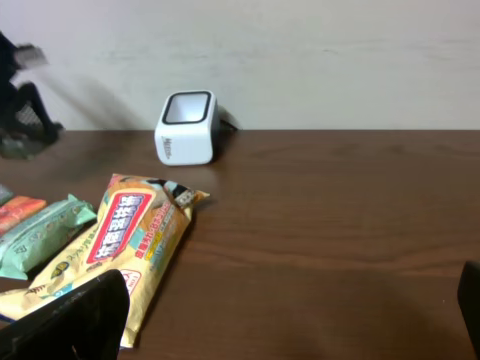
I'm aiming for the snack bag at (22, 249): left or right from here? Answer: Going by the photo, left.
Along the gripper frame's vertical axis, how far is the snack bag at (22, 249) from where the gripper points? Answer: Shift 125 mm down.
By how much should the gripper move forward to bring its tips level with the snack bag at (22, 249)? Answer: Estimated 187 mm.
